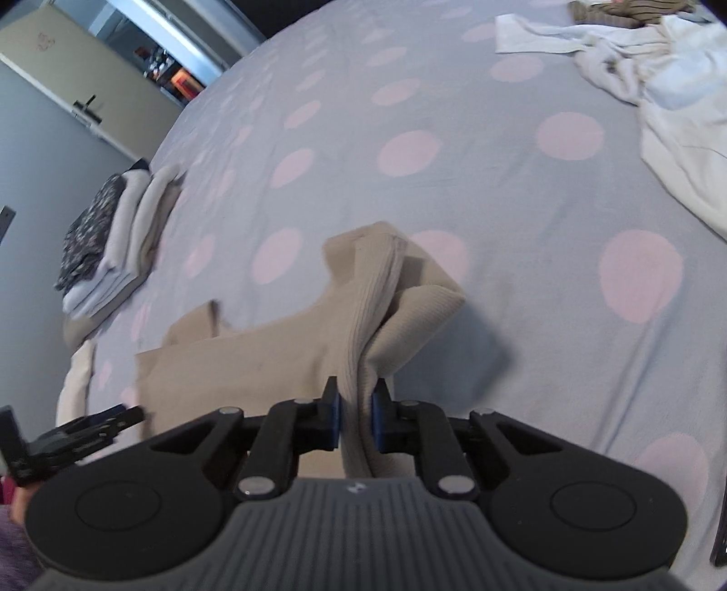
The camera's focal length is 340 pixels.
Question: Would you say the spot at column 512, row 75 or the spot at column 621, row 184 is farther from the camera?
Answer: spot at column 512, row 75

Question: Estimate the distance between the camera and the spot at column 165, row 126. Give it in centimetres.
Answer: 197.2

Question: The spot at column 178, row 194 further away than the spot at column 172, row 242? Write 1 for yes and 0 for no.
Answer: 1

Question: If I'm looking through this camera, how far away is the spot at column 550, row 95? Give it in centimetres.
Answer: 26.8

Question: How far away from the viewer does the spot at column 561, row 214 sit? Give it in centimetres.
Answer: 22.2

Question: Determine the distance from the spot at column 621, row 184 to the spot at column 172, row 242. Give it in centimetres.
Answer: 66.5

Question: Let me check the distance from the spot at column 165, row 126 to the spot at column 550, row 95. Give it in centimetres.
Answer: 260.7

